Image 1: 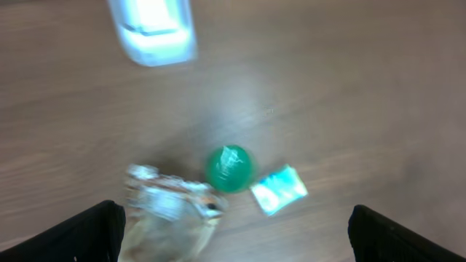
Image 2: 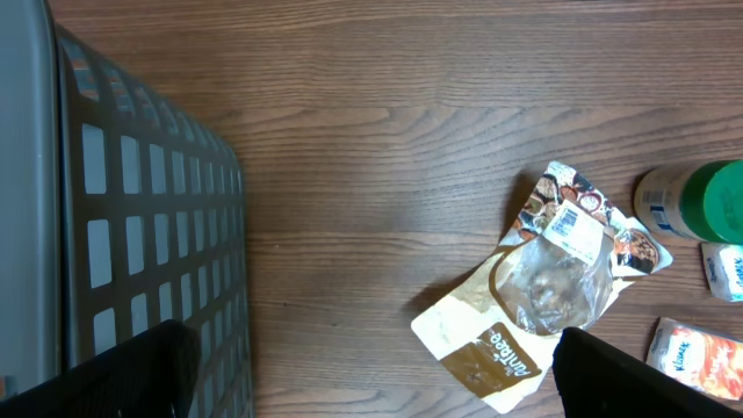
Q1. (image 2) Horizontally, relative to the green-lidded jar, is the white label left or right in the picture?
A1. left

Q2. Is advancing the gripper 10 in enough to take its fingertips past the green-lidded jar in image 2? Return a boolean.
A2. true

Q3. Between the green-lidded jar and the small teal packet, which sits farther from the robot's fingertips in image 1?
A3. small teal packet

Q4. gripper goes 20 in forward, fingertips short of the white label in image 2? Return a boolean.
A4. false

